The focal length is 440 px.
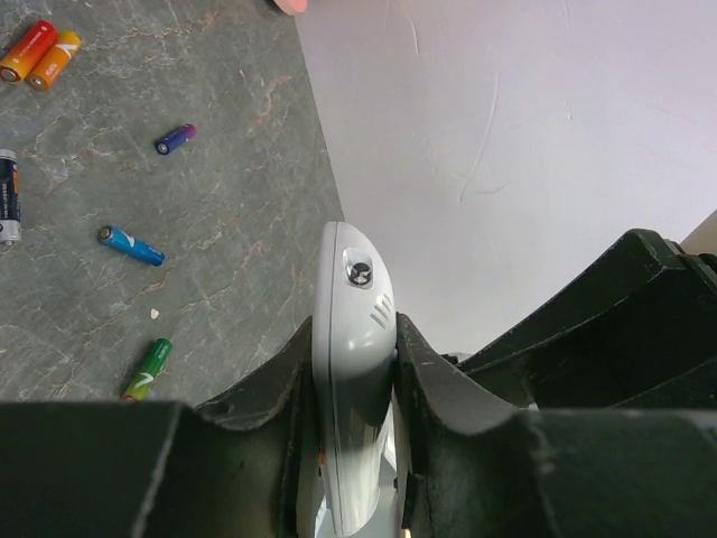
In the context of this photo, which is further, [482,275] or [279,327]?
[482,275]

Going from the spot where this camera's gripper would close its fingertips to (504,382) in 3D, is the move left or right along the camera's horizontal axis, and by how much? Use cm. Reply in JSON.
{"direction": "right", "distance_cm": 5.9}

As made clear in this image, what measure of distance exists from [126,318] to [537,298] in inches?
25.65

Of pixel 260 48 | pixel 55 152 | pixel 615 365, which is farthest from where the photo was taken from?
pixel 260 48

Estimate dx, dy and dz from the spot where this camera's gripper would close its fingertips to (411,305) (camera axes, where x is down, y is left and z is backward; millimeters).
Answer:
(45, -86, -648)

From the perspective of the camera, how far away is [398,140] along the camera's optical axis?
27.55 inches

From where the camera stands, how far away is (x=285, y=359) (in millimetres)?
105

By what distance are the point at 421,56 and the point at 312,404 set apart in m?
0.67

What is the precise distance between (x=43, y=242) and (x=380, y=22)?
0.59 m

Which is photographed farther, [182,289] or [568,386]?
[182,289]

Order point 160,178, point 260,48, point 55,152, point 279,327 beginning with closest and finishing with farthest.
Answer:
point 55,152, point 160,178, point 279,327, point 260,48

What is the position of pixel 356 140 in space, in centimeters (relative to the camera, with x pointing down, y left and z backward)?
(-20.9, 1.4, -70.8)

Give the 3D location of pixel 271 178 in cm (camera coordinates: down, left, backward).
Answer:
(-9.9, 10.2, -47.7)

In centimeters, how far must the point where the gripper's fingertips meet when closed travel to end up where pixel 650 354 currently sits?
10.5

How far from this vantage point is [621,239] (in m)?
0.16

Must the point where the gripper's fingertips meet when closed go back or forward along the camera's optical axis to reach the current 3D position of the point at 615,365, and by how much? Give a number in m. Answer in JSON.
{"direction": "forward", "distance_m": 0.019}

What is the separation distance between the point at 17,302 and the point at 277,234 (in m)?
0.28

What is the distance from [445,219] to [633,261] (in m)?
0.59

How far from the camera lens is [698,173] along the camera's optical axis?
636mm

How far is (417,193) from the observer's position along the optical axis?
723 mm

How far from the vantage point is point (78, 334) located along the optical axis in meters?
0.23

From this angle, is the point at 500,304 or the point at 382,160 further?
the point at 500,304

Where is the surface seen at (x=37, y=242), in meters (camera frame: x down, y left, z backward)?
(-0.013, 0.160, -0.212)

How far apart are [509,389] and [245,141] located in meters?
0.35

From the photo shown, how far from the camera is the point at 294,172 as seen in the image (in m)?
0.54

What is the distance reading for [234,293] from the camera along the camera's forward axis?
371 mm

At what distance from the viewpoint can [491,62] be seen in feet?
2.11
